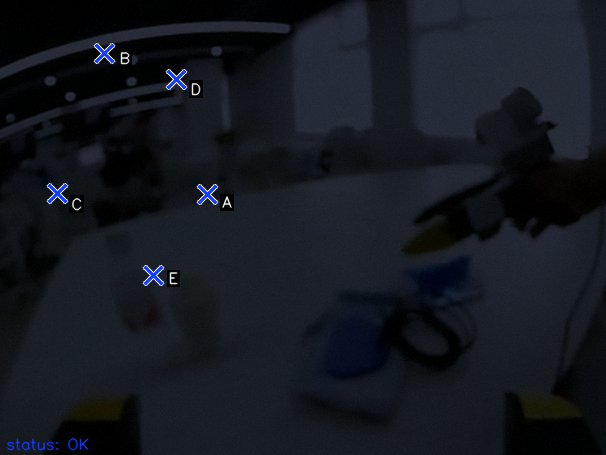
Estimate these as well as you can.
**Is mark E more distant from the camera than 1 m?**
No.

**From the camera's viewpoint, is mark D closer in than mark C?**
No.

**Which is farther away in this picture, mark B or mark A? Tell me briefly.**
Looks like mark B.

